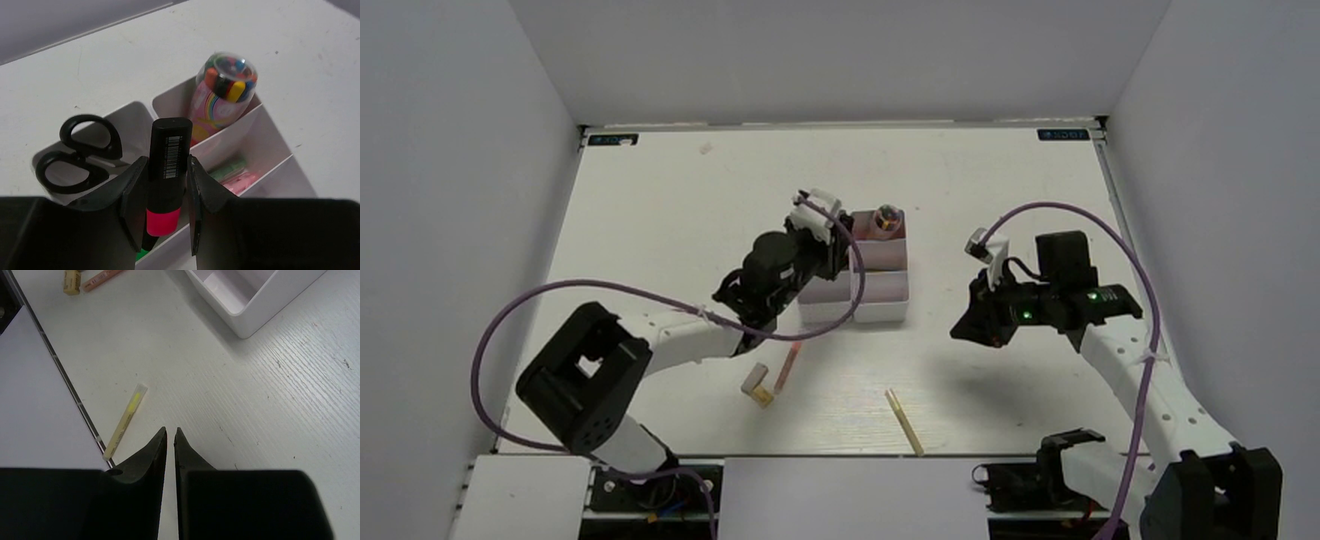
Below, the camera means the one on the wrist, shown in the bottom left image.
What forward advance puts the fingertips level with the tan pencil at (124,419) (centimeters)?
The along-axis distance from the fingertips to the tan pencil at (124,419) works out to 9.5cm.
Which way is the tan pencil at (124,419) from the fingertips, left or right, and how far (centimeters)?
The left/right gap between the gripper fingers and the tan pencil at (124,419) measures 6.9cm to the left.
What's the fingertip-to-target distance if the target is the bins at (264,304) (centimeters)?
The gap from the gripper tips to the bins at (264,304) is around 14.1cm.
